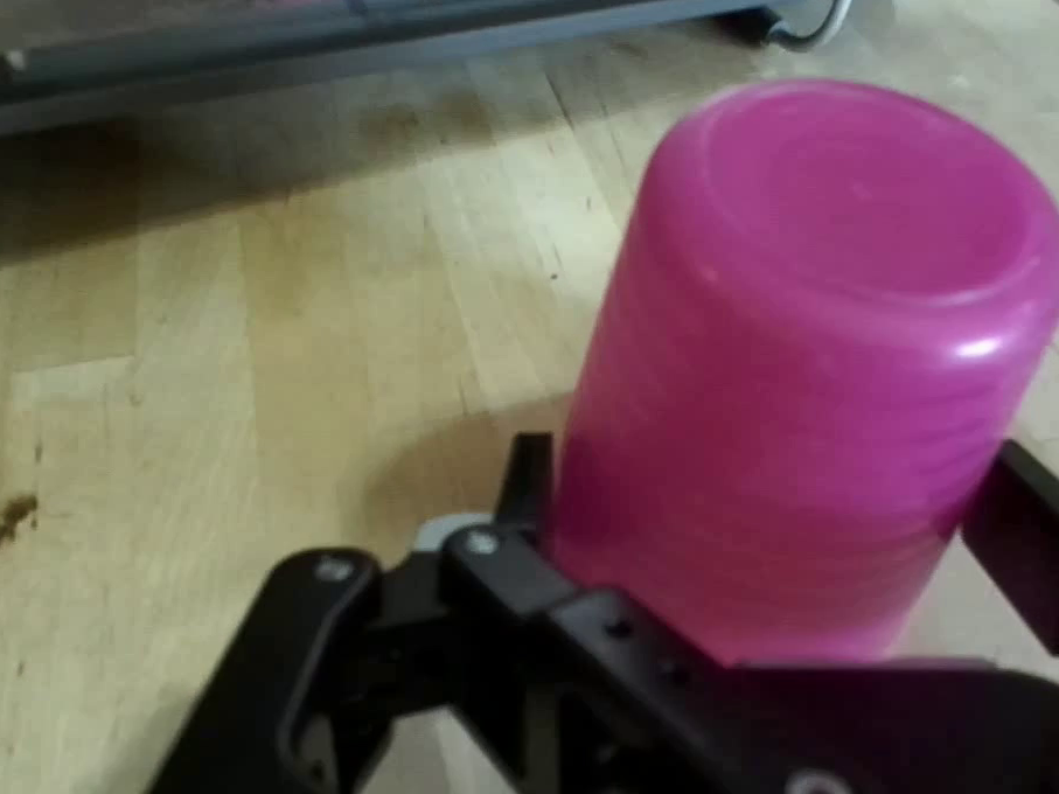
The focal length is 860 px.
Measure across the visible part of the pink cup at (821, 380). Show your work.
Physical span ~ 6.0 cm
Endpoints: (612, 280), (991, 462)
Span in pixels = sqrt((991 - 612)**2 + (462 - 280)**2) = 420 px
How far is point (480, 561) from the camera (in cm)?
11.2
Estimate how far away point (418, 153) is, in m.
0.242
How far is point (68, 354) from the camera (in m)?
0.188
